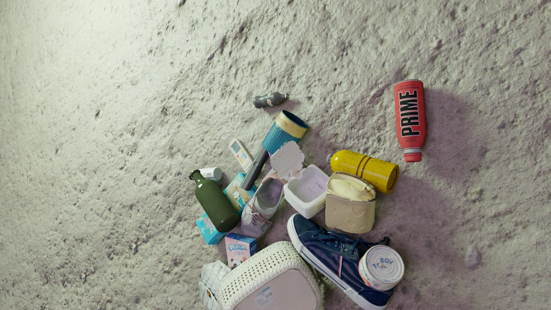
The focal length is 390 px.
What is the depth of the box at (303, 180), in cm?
96.8
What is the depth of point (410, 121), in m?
0.833
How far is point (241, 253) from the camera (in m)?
1.058
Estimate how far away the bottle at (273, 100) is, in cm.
109.9
